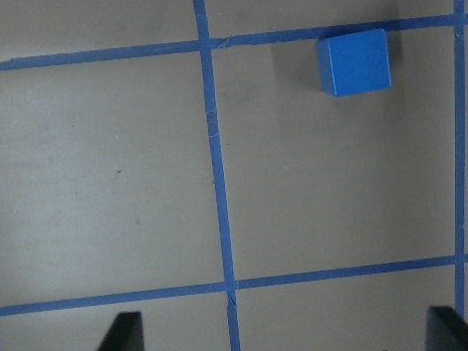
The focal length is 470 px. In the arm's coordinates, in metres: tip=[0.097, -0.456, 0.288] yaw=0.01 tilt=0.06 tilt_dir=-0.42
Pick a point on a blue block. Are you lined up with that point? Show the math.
Blue block: at (353, 60)
Where the gripper would land: (245, 173)
Error right in the image ≈ 0.089 m
Error up in the image ≈ 0.101 m
Image right, in the arm's axes = (cos(yaw), sin(yaw)) = (cos(0.01), sin(0.01)) = (1.000, 0.010)
Image up, in the arm's axes = (-sin(yaw), cos(yaw)) = (-0.010, 1.000)
Move = error right · image right + error up · image up = 0.089 · (1.000, 0.010) + 0.101 · (-0.010, 1.000) = (0.088, 0.102) m
New position = tip + move = (0.097, -0.456) + (0.088, 0.102) = (0.185, -0.354) m
Length of the move = √(0.088² + 0.102²) = 0.135 m
Lined up (within 0.02 m)? 0.135 ≥ 0.02, so no
